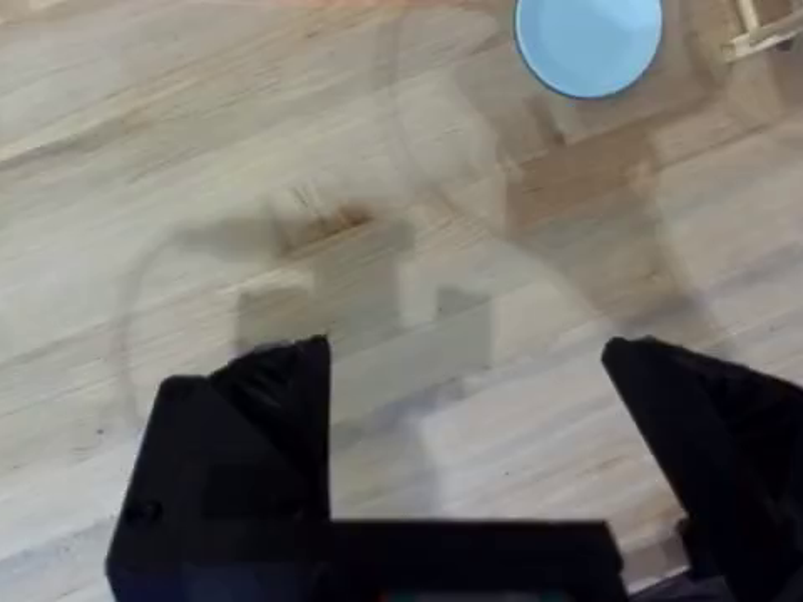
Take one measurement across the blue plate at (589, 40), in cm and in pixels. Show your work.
Physical span ≈ 10.8 cm
Opposite edges: (519, 49), (656, 49)
Apparent span = 656 - 519 = 137 px
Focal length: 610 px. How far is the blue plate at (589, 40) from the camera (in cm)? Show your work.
Depth = focal length × physical span / apparent span = 610 × 10.8 / 137 = 48.1 cm
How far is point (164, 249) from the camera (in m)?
0.46
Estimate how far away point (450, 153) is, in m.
0.47
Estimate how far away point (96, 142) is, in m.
0.45
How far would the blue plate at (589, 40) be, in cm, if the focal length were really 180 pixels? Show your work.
Depth = focal length × physical span / apparent span = 180 × 10.8 / 137 = 14.2 cm
